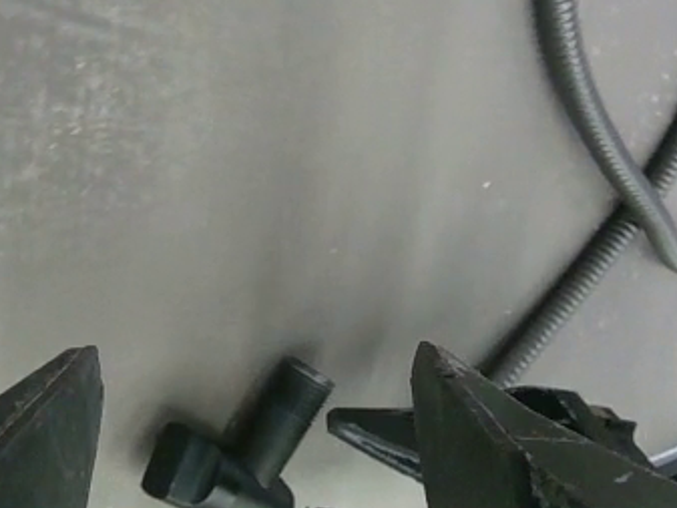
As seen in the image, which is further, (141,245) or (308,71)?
(308,71)

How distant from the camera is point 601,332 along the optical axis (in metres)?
0.448

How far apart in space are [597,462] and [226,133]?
16.6 cm

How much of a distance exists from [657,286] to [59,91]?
1.252ft

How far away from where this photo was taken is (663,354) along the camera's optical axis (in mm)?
516

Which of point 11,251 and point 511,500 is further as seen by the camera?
point 11,251

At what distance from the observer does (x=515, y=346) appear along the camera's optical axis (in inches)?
14.98

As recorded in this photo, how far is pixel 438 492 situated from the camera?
0.129 m

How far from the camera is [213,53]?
223mm

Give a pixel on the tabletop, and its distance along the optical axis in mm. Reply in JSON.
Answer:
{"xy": [59, 45], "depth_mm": 192}

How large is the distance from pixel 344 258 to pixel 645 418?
1.091 feet

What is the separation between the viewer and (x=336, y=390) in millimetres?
312

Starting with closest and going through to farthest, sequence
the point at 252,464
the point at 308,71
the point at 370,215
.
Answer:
the point at 308,71 → the point at 252,464 → the point at 370,215

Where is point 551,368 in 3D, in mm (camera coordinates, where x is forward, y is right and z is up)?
(423, 110, -60)

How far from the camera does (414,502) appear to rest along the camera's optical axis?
0.380m

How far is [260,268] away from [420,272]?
0.083 meters

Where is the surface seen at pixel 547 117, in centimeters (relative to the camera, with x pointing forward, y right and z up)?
(34.2, 8.7, 5.7)

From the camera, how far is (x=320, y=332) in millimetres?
294
